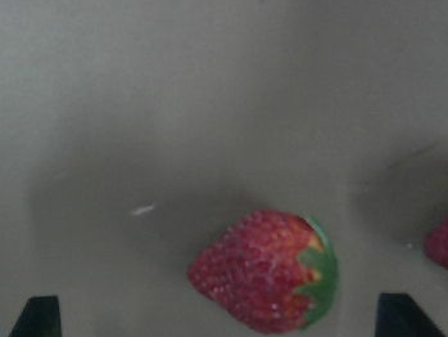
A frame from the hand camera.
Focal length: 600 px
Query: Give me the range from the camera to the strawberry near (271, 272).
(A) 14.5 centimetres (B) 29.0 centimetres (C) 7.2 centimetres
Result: (A)
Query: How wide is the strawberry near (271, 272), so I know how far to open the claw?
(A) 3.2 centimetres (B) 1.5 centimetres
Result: (A)
